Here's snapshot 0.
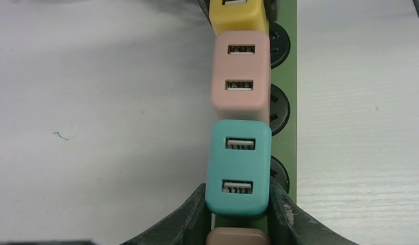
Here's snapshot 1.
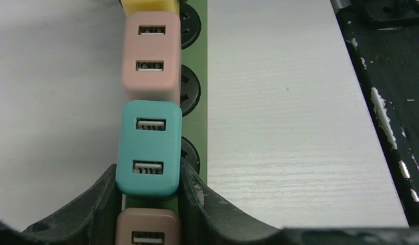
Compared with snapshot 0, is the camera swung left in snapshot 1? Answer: No.
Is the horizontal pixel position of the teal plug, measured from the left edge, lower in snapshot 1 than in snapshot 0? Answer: Yes.
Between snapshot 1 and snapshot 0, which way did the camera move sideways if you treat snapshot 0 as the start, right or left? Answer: Right.
